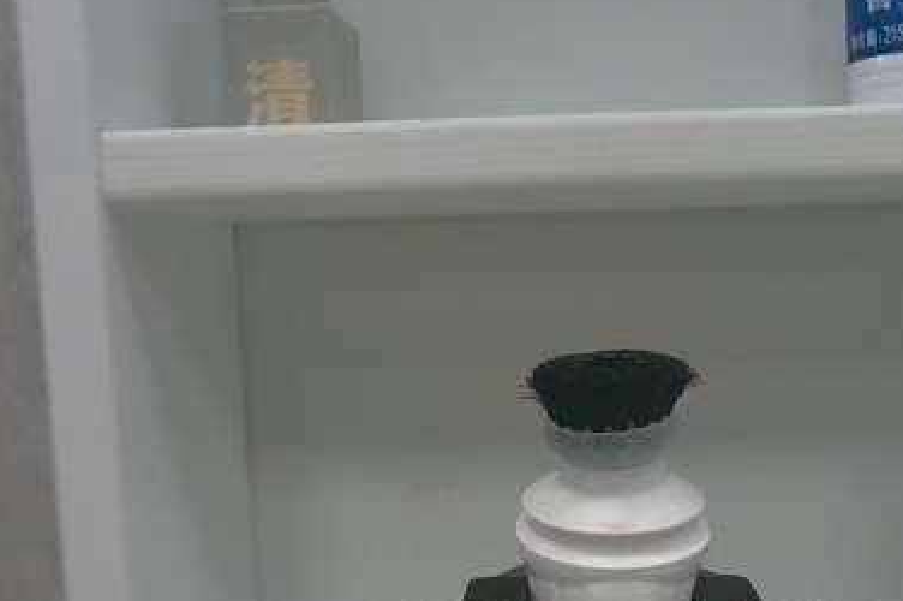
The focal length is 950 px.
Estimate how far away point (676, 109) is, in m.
0.322
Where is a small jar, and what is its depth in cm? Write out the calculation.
Location: (291, 56)
Opposite edges: (231, 61), (358, 55)
Size in the image = sqrt((358 - 231)**2 + (61 - 55)**2) = 127 px
Actual size ~ 3.9 cm
Depth = focal length * actual size / size in the image = 950 * 3.9 / 127 = 29.2 cm
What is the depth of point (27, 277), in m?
0.341
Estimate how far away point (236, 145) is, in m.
0.245
